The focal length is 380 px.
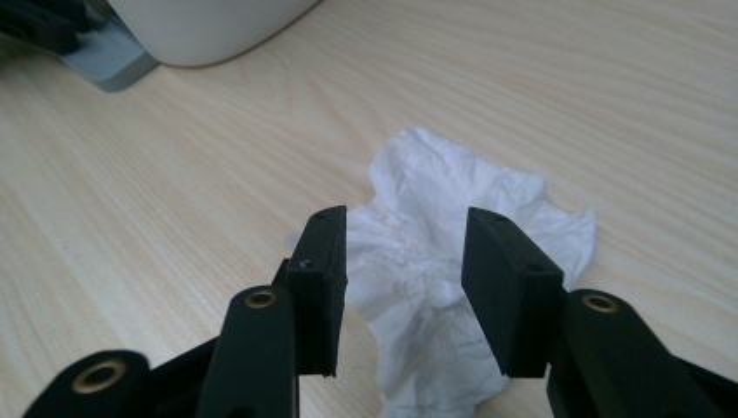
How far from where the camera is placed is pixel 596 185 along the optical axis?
0.555 feet

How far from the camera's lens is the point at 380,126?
197mm

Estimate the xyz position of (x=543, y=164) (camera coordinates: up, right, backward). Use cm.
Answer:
(2.1, 8.2, -17.7)

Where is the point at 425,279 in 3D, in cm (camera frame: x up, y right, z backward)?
(-2.6, 2.1, -13.9)

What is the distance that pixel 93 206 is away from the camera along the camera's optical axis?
18.7 centimetres

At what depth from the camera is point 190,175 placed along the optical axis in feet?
0.628

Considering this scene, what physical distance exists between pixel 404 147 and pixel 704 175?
134 millimetres

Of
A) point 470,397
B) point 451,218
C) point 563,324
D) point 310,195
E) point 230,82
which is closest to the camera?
point 563,324

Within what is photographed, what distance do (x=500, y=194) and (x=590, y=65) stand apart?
0.111 metres

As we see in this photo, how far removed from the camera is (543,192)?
15.8 cm

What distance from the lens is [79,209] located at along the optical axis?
0.187 m

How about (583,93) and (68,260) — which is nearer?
(68,260)

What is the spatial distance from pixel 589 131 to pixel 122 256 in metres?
0.228

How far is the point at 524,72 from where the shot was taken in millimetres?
207

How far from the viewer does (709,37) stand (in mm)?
208

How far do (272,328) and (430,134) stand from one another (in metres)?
0.143

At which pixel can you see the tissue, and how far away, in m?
[436, 199], 0.163 m

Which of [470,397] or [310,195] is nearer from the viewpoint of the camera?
[470,397]
